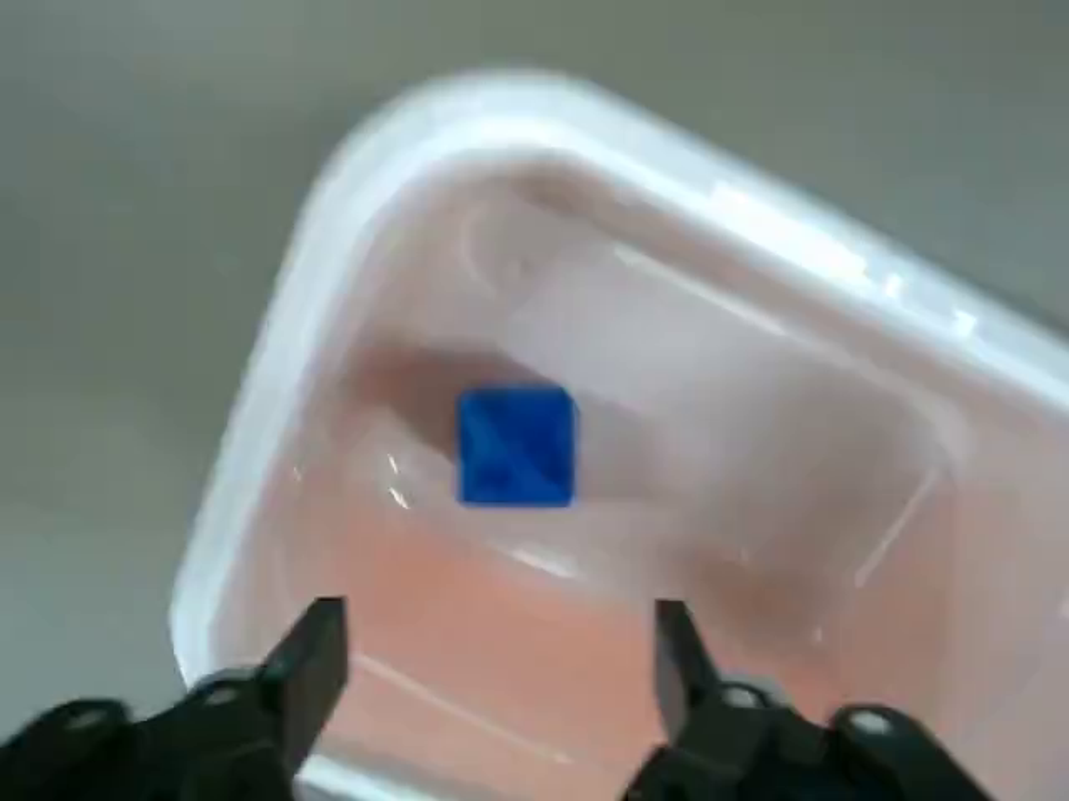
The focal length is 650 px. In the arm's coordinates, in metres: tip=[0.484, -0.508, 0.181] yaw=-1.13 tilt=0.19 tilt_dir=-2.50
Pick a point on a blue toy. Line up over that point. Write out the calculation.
Blue toy: pixel (516, 446)
Going straight down, the gripper lands at: (512, 416)
Offset right in the picture ≈ 0.002 m
Offset up in the picture ≈ -0.014 m
Picture right, in the arm's axes = (cos(yaw), sin(yaw)) = (cos(-1.13), sin(-1.13)) = (0.427, -0.904)
Picture up, in the arm's axes = (-sin(yaw), cos(yaw)) = (0.904, 0.427)
Move = offset right × picture right + offset up × picture up = 0.002 × (0.427, -0.904) + (-0.014) × (0.904, 0.427) = (-0.012, -0.008) m
Goal = tip + move = (0.484, -0.508) + (-0.012, -0.008) = (0.472, -0.516) m
Length of the move = √((-0.012)² + (-0.008)²) = 0.014 m
Lined up to begin with (within 0.02 m)? 0.014 < 0.02, so yes
